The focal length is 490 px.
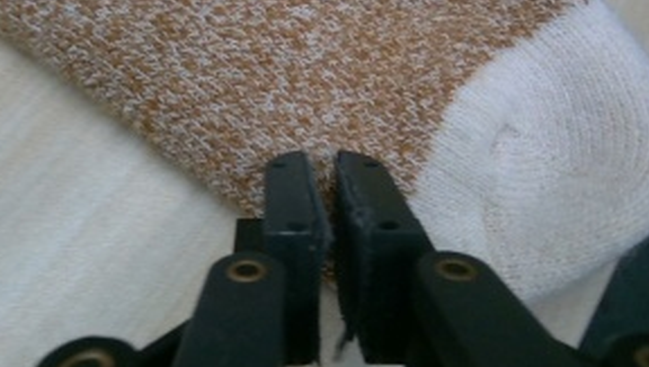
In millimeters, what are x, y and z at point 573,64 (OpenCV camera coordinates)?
(59, -29, 121)

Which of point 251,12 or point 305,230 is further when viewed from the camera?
point 251,12

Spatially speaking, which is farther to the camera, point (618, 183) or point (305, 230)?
point (618, 183)

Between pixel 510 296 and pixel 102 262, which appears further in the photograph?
pixel 102 262

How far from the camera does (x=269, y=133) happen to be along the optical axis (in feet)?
0.336

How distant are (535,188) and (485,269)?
46 mm

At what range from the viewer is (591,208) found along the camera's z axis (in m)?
0.110

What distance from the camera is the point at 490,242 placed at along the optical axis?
0.343ft

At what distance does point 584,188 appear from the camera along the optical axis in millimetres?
112

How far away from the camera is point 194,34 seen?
107 millimetres

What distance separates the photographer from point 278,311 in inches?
2.43

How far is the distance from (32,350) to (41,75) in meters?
0.065

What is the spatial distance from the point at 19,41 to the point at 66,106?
2.1 cm

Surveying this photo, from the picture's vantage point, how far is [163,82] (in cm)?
10.1

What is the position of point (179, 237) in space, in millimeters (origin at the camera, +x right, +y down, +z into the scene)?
(-34, 13, 112)

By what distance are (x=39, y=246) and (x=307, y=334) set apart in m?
0.068

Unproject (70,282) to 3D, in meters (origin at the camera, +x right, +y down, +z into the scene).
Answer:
(-0.057, 0.022, 0.105)

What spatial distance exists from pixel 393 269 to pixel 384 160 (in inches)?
1.32

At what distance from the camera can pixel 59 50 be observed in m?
0.114

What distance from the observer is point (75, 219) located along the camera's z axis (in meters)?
0.109

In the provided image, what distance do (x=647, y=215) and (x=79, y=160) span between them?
12.8 centimetres
